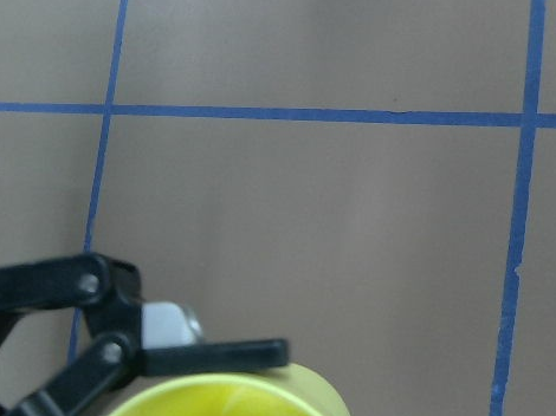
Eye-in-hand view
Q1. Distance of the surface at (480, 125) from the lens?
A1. 38.1cm

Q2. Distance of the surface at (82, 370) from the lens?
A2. 16.7cm

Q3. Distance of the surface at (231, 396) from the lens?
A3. 21.0cm

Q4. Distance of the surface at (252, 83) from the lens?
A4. 47.8cm

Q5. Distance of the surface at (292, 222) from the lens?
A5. 44.8cm

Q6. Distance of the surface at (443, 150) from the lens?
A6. 39.3cm

